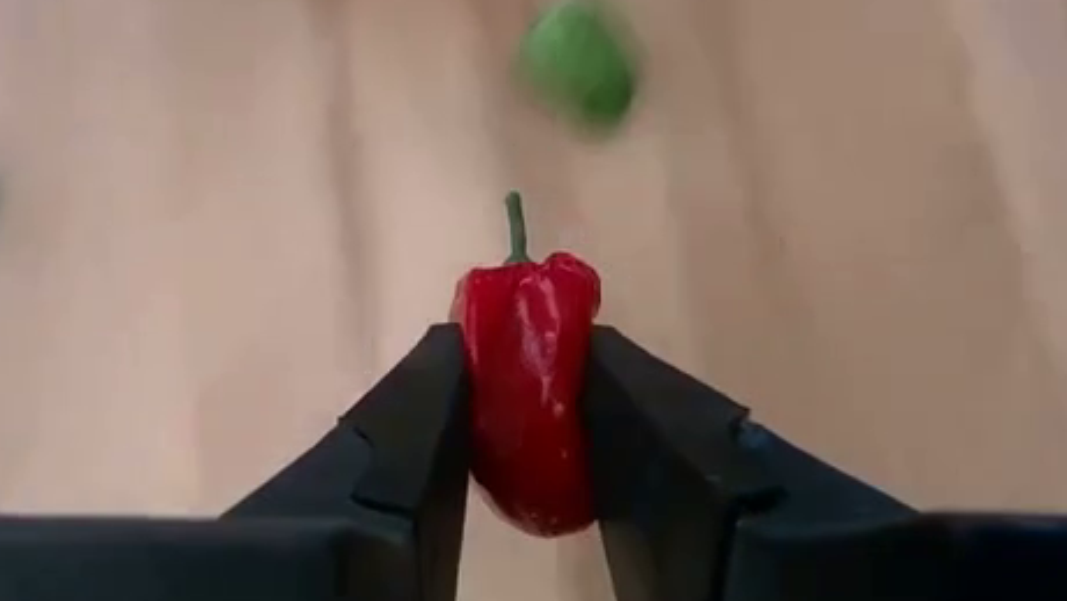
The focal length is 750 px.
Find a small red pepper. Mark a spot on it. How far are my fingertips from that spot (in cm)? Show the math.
Where the fingertips would meet: pixel (521, 374), depth ≈ 11.0 cm
Small red pepper: pixel (530, 386), depth ≈ 9.4 cm
Ahead = object depth - fingertip depth = 9.4 - 11.0 = -1.6 cm
Right of the fingertips ≈ 0.0 cm
Down from the fingertips ≈ -0.1 cm
Distance = √(ahead² + right² + down²) = √((-1.6)² + 0.0² + (-0.1)²) = 1.6 cm
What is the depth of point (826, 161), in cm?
21.4
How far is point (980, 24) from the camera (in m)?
0.222
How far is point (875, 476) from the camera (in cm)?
19.5
